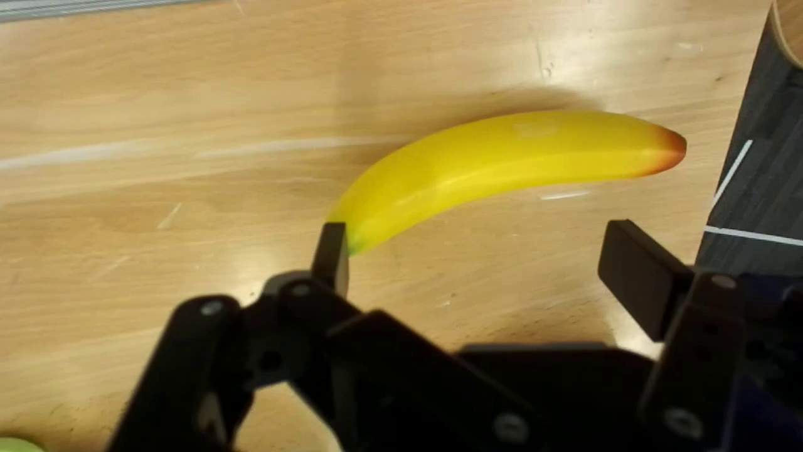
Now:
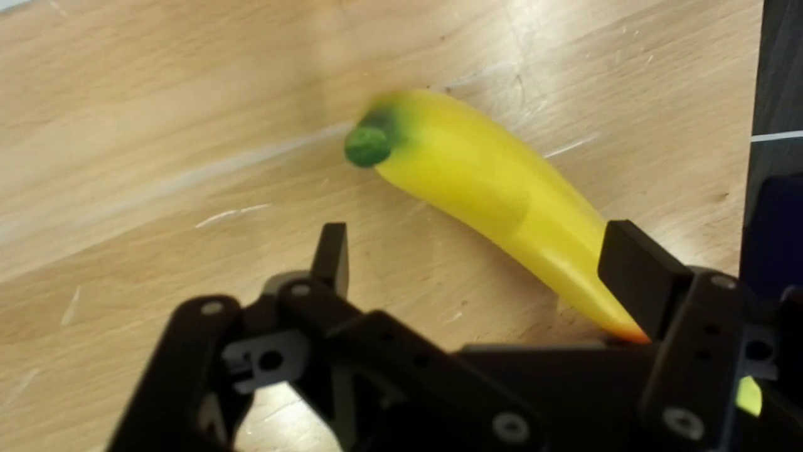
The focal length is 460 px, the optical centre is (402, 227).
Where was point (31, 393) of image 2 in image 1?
[117, 273]
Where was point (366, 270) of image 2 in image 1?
[387, 247]
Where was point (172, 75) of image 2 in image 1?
[296, 71]
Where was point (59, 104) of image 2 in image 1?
[214, 71]
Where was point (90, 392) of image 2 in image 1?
[159, 284]
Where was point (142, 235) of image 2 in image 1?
[237, 177]
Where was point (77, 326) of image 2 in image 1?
[168, 231]
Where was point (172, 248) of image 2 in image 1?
[254, 192]
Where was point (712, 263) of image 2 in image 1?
hidden
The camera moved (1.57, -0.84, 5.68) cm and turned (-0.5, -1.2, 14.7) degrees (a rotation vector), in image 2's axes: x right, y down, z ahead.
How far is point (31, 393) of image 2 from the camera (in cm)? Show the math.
In image 1: (117, 273)
Lens distortion: small
Without the rotation = (117, 273) rotated by (0.5, 1.2, -14.7) degrees = (151, 337)
Parallax in x = 151 - 31 = 120 px
Pixels from centre = 151 - 402 = -251 px
Depth = (focal length * move right - pixels from centre * move ahead) / parallax = (460 * 1.57 - (-251) * 5.68) / 120 = (722.2 - (-1425.68)) / 120 = 2147.88 / 120 = 17.9 cm
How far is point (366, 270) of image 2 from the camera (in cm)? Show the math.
In image 1: (387, 247)
Lens distortion: small
Without the rotation = (387, 247) rotated by (0.5, 1.2, -14.7) degrees = (402, 245)
Parallax in x = 402 - 366 = 36 px
Pixels from centre = 402 - 402 = 0 px
Depth = (focal length * move right - pixels from centre * move ahead) / parallax = (460 * 1.57 - 0 * 5.68) / 36 = (722.2 - 0) / 36 = 722.2 / 36 = 20.1 cm
